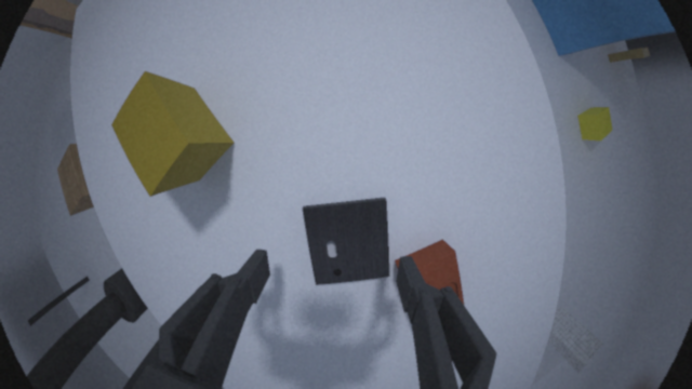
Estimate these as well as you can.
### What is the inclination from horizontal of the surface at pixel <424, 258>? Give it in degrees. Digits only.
89

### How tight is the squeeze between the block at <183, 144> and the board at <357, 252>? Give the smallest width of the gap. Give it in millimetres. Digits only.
92

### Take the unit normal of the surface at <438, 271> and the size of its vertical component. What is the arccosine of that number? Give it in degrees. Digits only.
0

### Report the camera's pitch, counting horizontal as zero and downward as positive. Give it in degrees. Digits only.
78

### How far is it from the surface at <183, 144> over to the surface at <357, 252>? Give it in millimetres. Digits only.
178

